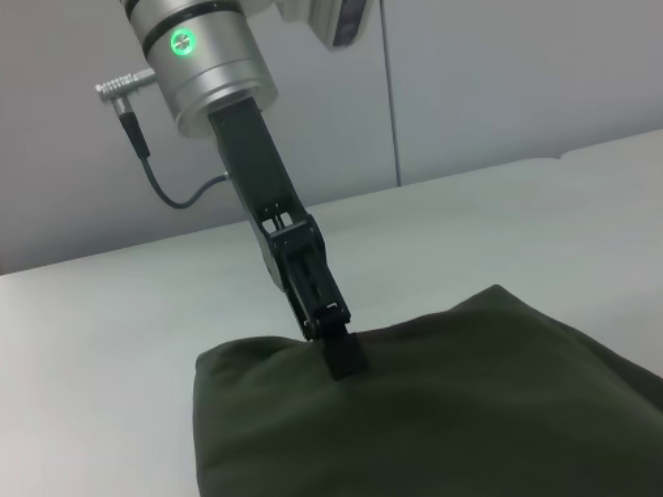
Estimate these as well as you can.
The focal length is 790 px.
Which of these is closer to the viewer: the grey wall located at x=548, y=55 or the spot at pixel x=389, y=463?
the spot at pixel x=389, y=463
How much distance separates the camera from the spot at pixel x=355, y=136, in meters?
~0.804m
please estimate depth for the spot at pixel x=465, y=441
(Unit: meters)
~0.369m
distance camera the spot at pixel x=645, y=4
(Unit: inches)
~33.1in
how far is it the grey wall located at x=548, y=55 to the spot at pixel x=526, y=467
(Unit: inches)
~23.1in
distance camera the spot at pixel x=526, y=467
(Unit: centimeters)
~34.5cm
